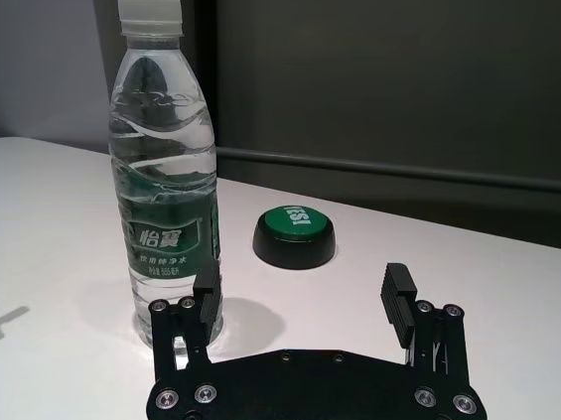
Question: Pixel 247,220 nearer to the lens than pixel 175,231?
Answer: No.

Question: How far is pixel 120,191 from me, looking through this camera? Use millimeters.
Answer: 217 mm.

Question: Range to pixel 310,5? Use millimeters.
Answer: 801 mm.

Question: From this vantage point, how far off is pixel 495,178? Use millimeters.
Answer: 749 mm.

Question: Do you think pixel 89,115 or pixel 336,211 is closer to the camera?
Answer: Pixel 336,211.

